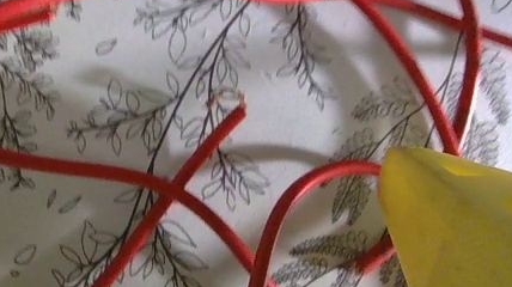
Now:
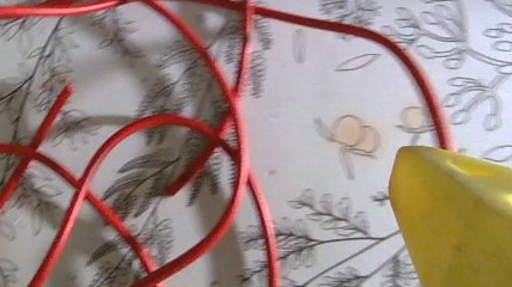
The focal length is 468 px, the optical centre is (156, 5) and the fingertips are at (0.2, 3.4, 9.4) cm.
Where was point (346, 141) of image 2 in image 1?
out of view
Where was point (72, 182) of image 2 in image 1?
[228, 243]
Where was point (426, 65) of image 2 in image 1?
out of view
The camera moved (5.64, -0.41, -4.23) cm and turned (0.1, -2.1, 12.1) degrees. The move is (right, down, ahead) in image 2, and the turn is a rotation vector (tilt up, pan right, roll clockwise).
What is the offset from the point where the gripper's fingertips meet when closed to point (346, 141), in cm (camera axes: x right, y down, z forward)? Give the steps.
In image 1: out of view, so can't triangulate
Depth ≈ 14.1 cm
Right of the camera = (x - centre x) · depth / focal length = (346 - 156) · 14.1 / 468 = 5.7 cm
Down from the camera = (y - centre y) · depth / focal length = (141 - 5) · 14.1 / 468 = 4.1 cm
From the fingertips = (right, down, depth) - fingertips = (5.7, 4.1, 14.1) - (0.2, 3.4, 9.4) = (5.5, 0.7, 4.7) cm
Between the fingers? no
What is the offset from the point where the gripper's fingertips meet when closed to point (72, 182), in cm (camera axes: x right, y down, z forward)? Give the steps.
In image 1: (228, 243)
Lens distortion: small
Corrected for the turn = (228, 243) rotated by (-0.1, 2.1, -12.1) degrees = (295, 224)
Disparity in x = 295 - 72 = 223 px
Pixels from centre = 295 - 156 = 139 px
Depth = (focal length · move right - pixels from centre · move ahead) / disparity = (468 · 5.64 - 139 · (-4.23)) / 223 = (2639.52 - (-587.97)) / 223 = 3227.49 / 223 = 14.5 cm
Right of the camera = (x - centre x) · depth / focal length = (72 - 156) · 14.5 / 468 = -2.6 cm
Down from the camera = (y - centre y) · depth / focal length = (182 - 5) · 14.5 / 468 = 5.5 cm
From the fingertips = (right, down, depth) - fingertips = (-2.6, 5.5, 14.5) - (0.2, 3.4, 9.4) = (-2.8, 2.1, 5.1) cm
Between the fingers? no
